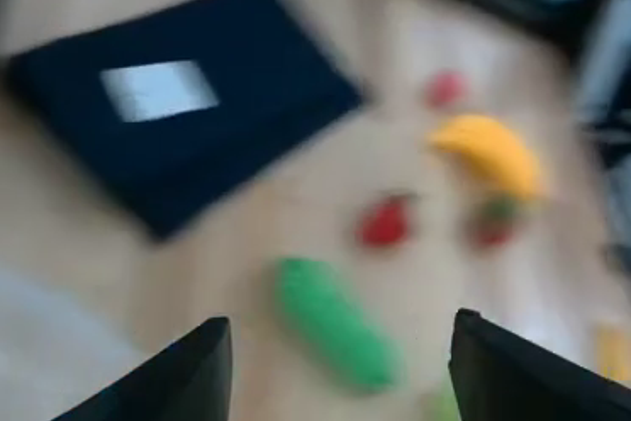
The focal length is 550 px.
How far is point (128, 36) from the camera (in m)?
0.338
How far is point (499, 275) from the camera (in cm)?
39.7
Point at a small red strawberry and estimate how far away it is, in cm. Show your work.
Pixel: (385, 221)
Endpoints: (362, 220), (409, 220)
Apparent span = 409 - 362 = 47 px
Real span: about 2.9 cm
Distance = focal length * real span / apparent span = 550 * 2.9 / 47 = 33.9 cm
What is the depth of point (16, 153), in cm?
28.1
